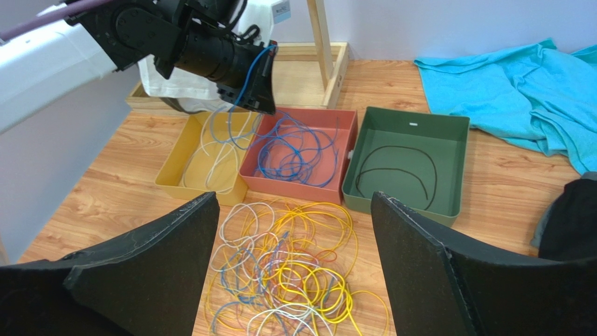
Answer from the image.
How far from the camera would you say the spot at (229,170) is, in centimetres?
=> 66 cm
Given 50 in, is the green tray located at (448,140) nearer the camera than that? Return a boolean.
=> true
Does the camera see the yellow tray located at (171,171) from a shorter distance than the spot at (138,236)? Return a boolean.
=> false
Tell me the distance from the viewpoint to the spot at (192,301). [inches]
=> 4 in
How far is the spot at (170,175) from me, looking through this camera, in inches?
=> 26 in
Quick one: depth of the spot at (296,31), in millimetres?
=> 760 mm
